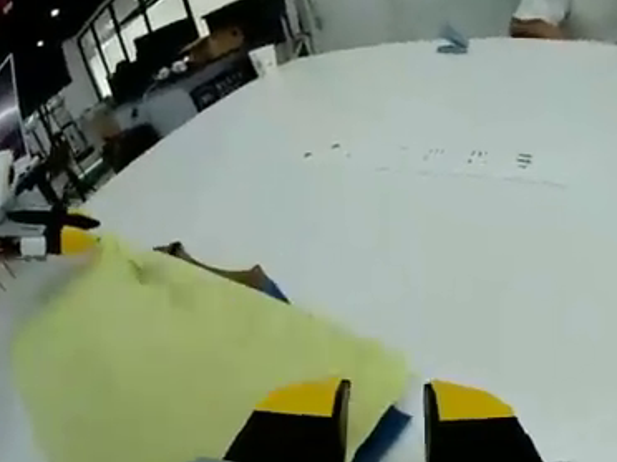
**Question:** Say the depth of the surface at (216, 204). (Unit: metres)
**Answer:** 0.378 metres.

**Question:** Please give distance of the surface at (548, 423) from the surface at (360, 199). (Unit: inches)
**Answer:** 8.8 inches.

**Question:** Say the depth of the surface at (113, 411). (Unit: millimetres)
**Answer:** 185 millimetres.

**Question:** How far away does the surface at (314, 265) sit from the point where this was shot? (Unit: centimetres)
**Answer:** 25.0 centimetres.

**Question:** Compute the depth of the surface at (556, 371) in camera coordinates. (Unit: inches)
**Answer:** 5.1 inches.

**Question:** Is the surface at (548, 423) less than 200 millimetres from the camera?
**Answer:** Yep.

